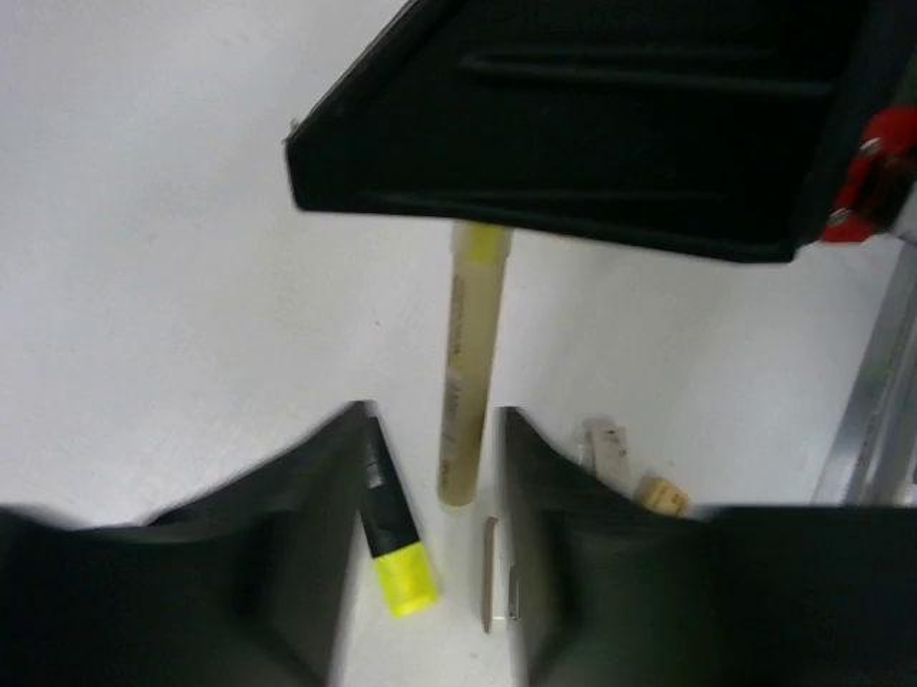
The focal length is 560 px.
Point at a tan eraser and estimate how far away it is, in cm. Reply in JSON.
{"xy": [659, 497], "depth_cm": 32.1}
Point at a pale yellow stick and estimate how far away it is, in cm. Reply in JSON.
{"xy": [466, 344], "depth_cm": 11.9}
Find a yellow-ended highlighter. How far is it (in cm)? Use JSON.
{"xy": [390, 537], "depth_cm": 29.1}
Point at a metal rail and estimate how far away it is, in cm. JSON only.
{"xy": [874, 387], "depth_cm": 36.9}
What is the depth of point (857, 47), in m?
0.064
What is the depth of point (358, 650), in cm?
29.1
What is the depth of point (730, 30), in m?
0.068
